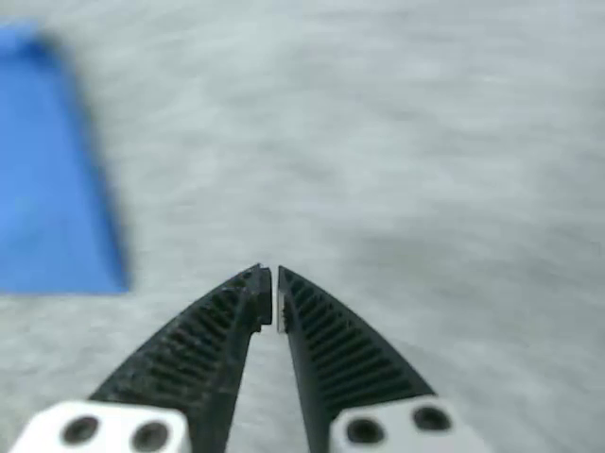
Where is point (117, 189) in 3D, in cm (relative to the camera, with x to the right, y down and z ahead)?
(-7.1, -1.3, 17.1)

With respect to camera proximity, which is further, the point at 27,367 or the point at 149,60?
the point at 27,367

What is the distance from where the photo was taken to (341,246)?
0.169 m

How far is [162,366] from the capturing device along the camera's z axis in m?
0.090

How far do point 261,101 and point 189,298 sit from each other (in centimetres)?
8.5

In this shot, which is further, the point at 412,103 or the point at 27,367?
the point at 27,367

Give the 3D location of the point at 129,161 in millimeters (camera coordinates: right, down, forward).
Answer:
(-66, -23, 169)

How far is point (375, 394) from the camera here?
0.281ft

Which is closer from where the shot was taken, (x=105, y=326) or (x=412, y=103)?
(x=412, y=103)

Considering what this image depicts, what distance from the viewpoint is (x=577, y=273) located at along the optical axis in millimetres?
164

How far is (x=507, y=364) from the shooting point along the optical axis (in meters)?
0.173

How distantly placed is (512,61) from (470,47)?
0.016m

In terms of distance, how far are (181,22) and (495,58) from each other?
0.375 feet

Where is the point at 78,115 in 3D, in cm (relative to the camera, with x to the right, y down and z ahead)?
(-8.5, -4.1, 16.7)

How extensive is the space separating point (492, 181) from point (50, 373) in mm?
199

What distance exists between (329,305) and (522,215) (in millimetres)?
93

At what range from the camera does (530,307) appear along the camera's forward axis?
0.168 m

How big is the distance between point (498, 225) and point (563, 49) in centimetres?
6.6

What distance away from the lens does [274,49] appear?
158 millimetres

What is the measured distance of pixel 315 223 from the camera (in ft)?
0.551

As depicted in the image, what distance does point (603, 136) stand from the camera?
155 millimetres
